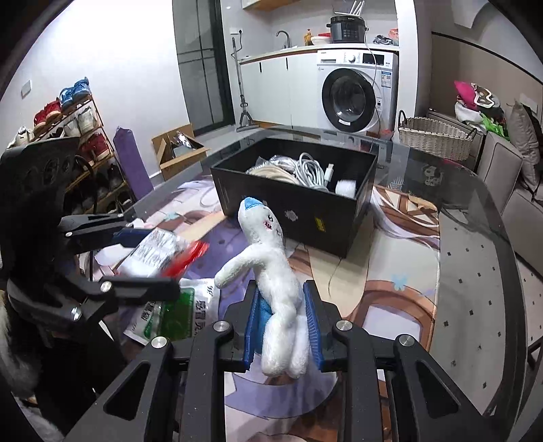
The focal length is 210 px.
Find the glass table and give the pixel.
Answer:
[482, 258]

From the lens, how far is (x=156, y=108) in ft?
3.595

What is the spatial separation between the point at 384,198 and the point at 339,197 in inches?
6.30

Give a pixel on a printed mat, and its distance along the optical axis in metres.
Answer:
(390, 265), 0.199 metres

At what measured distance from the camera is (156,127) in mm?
1174

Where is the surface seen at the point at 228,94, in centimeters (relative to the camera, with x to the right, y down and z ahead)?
(-61.9, -165.2, 197.5)

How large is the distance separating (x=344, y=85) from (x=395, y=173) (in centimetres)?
112.7

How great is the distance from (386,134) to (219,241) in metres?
1.321

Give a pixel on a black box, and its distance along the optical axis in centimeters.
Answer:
(295,194), 19.3 centimeters

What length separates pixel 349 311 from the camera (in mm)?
169

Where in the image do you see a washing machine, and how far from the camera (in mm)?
(356, 92), 1138 mm

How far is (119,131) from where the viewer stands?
0.795 m

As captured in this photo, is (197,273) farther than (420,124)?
No

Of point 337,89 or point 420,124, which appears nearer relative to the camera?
point 420,124

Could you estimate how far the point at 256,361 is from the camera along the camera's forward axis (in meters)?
0.143

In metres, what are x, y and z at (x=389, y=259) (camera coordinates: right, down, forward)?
(0.118, 0.026, 0.205)

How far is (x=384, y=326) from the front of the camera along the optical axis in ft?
0.503

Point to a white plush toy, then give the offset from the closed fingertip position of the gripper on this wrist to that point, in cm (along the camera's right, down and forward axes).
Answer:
(275, 272), offset (-0.4, -1.7, -2.0)

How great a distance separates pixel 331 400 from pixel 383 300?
10.3 centimetres

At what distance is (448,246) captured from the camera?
0.744m

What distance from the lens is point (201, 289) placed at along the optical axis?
0.186 m

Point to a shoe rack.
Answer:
(68,136)
